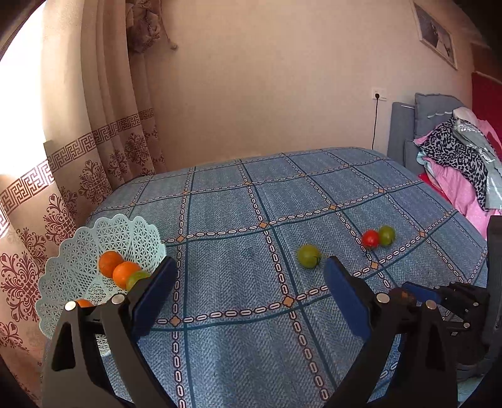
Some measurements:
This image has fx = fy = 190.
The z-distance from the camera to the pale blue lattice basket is 22.7 centimeters.
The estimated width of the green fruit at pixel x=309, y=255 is 2.7 centimeters.
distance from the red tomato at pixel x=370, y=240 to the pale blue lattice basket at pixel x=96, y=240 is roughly 39.8 centimeters
